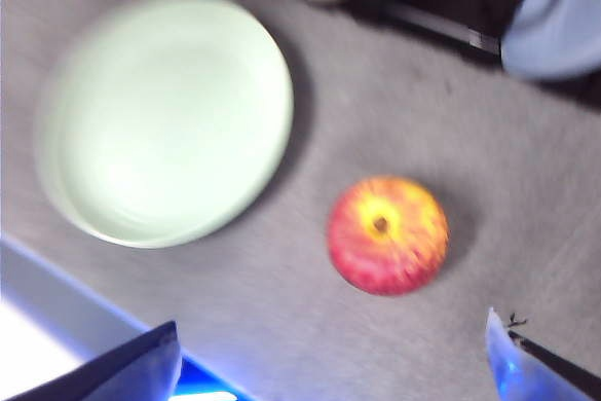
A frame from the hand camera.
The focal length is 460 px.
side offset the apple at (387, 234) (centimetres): right 3.0
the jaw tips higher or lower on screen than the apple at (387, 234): lower
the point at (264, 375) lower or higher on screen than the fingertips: lower
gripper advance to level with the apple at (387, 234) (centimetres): 13.8
